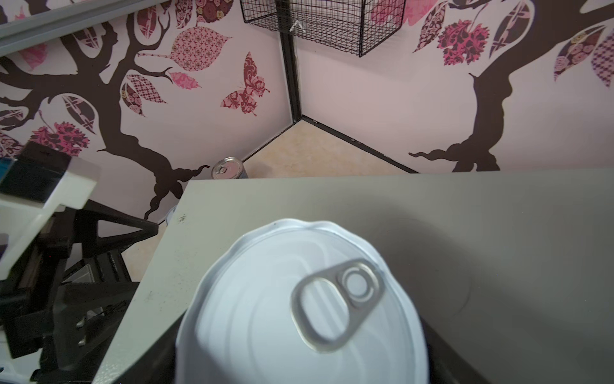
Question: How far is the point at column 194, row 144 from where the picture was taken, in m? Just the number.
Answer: 0.662

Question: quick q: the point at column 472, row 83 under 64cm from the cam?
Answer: yes

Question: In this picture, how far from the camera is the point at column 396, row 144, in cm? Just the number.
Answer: 65.9

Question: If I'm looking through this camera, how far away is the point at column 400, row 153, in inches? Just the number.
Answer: 26.1

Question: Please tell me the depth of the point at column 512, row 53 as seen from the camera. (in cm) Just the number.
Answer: 38.9

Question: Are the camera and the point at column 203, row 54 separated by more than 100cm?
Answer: no

